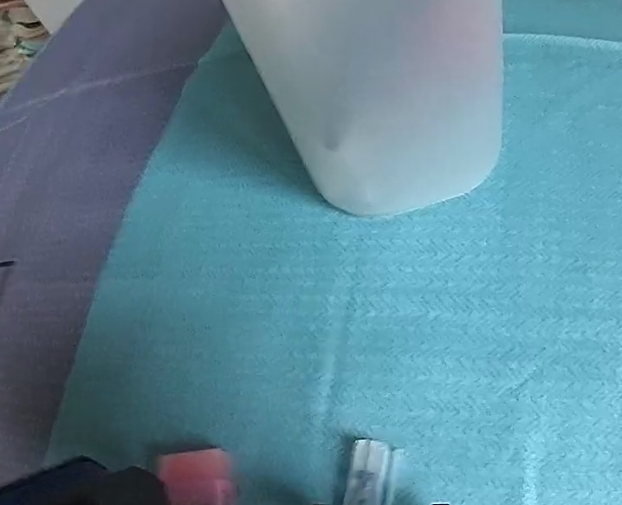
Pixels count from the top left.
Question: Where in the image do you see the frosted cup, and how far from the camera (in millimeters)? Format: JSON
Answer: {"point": [379, 60], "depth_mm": 122}

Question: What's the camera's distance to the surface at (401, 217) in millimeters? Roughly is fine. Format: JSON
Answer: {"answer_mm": 170}

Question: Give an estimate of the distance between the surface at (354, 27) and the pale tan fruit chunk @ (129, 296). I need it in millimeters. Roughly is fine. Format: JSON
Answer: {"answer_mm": null}

